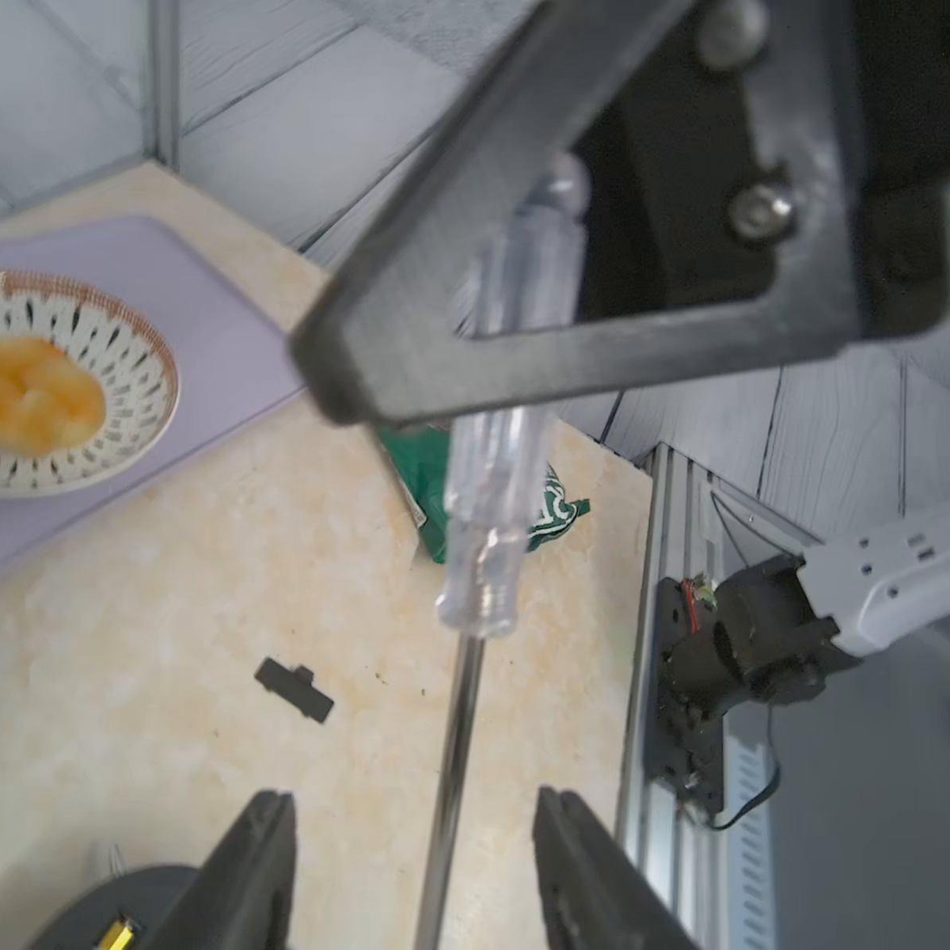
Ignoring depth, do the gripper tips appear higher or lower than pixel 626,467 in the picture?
lower

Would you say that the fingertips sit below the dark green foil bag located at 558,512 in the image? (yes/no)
yes

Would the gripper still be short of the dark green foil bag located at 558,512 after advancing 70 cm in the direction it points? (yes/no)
no

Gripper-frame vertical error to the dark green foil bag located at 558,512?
14.5 cm down

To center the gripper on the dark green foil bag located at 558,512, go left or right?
right

